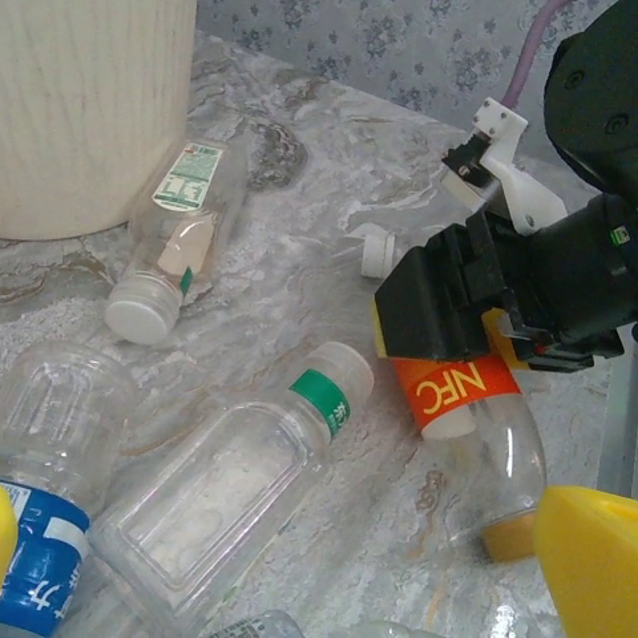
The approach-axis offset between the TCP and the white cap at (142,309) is 0.197 meters.
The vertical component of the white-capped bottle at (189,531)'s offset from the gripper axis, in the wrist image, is 0.091 meters down.
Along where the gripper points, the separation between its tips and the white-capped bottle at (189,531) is 0.079 meters.
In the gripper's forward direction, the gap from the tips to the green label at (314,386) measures 0.156 meters.
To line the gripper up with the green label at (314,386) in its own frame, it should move 0.022 meters right and 0.073 meters down.
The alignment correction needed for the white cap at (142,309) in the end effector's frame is 0.072 meters left and 0.049 meters down.
